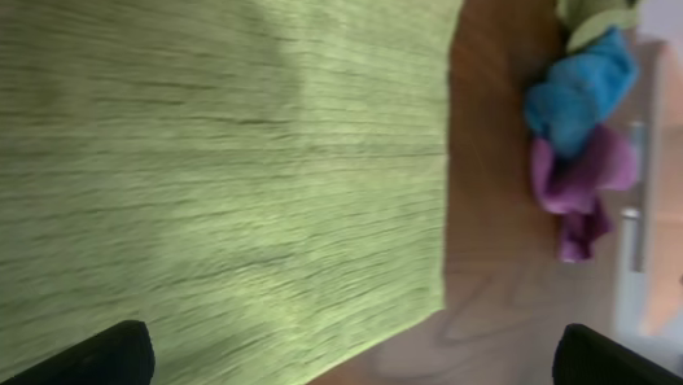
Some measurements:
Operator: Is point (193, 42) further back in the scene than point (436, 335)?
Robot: No.
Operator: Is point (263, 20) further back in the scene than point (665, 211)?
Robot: No.
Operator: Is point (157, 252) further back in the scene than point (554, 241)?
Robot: No.
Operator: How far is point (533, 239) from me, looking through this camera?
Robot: 50.6 cm.
